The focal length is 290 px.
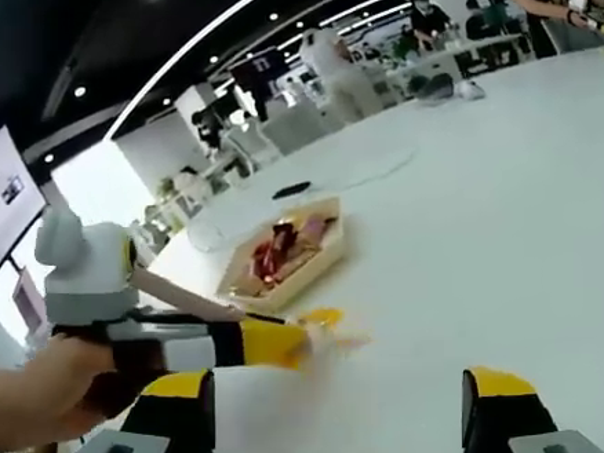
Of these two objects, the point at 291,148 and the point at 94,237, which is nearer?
the point at 94,237

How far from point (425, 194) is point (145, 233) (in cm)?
456.7

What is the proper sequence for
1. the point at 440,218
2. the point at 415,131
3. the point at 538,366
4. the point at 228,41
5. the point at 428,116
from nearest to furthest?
the point at 538,366 < the point at 440,218 < the point at 415,131 < the point at 428,116 < the point at 228,41

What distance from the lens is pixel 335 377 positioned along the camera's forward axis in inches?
8.14

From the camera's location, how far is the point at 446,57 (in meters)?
2.095

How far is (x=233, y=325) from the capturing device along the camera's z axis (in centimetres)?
17.5

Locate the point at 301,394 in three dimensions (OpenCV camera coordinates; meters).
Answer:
(-0.004, 0.137, 0.210)

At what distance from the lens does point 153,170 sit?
5049 mm

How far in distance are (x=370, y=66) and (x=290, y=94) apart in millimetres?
956

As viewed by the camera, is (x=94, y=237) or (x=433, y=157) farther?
(x=433, y=157)

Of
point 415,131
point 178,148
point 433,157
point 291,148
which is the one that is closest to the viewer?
point 433,157

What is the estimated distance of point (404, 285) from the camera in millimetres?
249

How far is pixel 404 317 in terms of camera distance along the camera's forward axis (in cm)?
21.9

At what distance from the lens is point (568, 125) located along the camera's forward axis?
11.09 inches

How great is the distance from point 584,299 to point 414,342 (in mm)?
134

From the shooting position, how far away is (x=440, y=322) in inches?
7.64

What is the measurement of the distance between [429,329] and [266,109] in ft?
8.206

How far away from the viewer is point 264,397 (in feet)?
0.748

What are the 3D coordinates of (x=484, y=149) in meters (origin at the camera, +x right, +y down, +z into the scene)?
(0.270, -0.121, 0.366)

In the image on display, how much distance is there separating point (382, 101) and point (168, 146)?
4574mm

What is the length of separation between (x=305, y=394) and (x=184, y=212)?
4.030m

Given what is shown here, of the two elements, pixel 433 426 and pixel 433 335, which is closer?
pixel 433 426

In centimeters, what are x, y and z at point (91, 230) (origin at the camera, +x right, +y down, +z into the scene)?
(-13.5, 0.1, 15.1)
